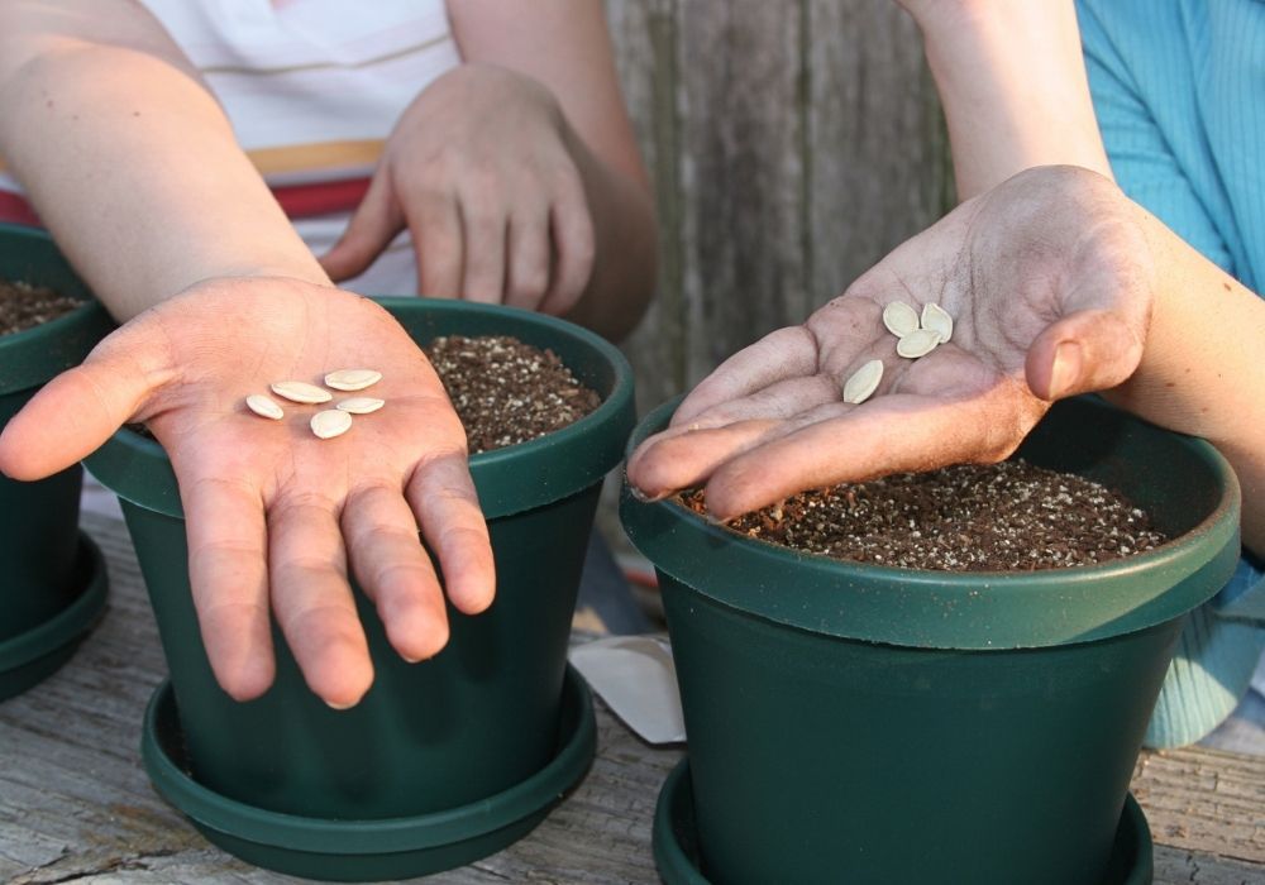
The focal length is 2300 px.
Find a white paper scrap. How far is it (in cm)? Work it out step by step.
Position in the image: (635, 683)
Opposite edges: (595, 640), (684, 738)
Span in the image = √((684 − 595)² + (738 − 640)²) = 132 px
True span ≈ 5.4 cm
Distance = focal length × true span ÷ span in the image = 2300 × 5.4 ÷ 132 = 94.1 cm
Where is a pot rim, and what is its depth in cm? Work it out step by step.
Position in the image: (944, 594)
Opposite edges: (630, 539), (1227, 579)
Span in the image = √((1227 − 630)² + (579 − 539)²) = 598 px
True span ≈ 17.8 cm
Distance = focal length × true span ÷ span in the image = 2300 × 17.8 ÷ 598 = 68.5 cm
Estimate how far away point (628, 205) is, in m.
1.200
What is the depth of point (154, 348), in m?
0.761
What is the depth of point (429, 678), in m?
0.783
